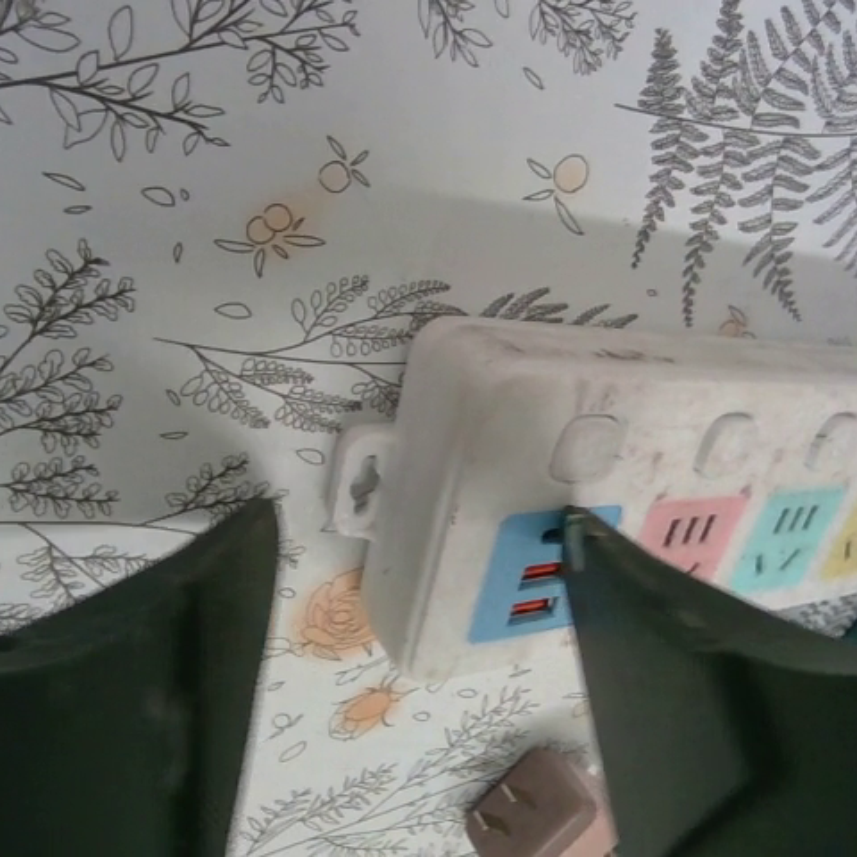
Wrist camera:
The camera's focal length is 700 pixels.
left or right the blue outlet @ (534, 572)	Right.
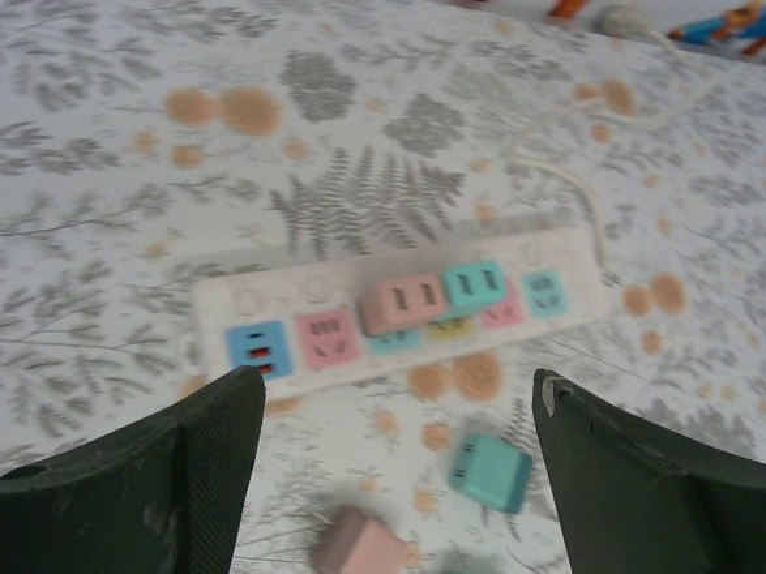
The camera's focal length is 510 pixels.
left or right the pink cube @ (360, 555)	Left.
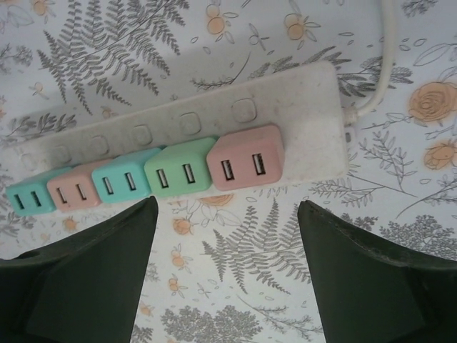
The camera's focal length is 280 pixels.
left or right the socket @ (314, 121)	Right.
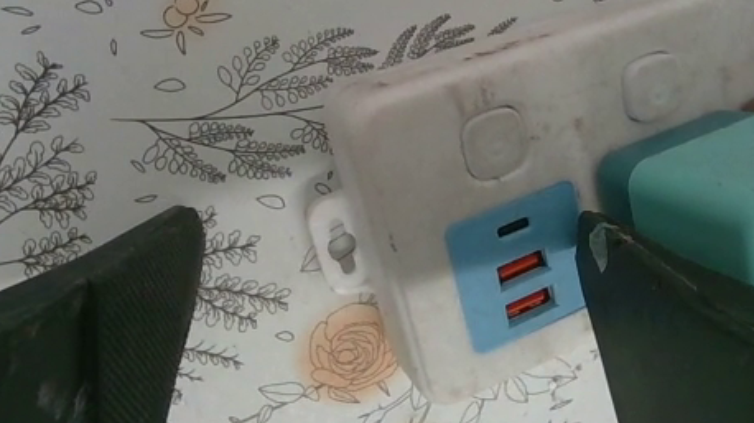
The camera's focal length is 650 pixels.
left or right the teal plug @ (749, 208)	Right.
